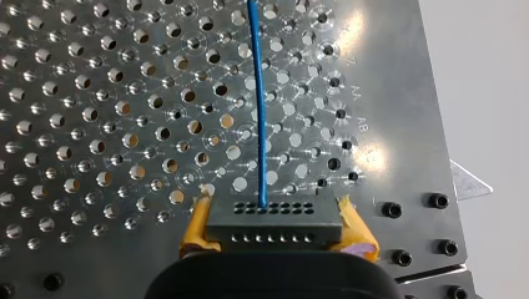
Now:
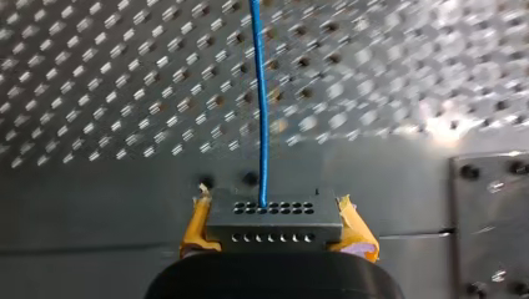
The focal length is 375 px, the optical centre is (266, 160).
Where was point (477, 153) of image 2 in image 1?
hidden
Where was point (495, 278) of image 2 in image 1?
out of view
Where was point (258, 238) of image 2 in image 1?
moved
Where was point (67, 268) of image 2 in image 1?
out of view
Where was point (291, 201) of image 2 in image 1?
on the gripper
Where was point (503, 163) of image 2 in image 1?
hidden
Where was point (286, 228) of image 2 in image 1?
moved
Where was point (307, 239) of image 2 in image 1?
moved
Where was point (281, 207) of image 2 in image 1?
on the gripper
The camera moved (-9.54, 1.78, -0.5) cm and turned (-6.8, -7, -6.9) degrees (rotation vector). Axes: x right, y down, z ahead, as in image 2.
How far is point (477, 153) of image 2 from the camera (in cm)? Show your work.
In image 1: hidden, so can't triangulate
Depth by eye ~ 23.8 cm
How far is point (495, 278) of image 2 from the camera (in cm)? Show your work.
In image 1: out of view, so can't triangulate
Depth by eye ~ 24.5 cm
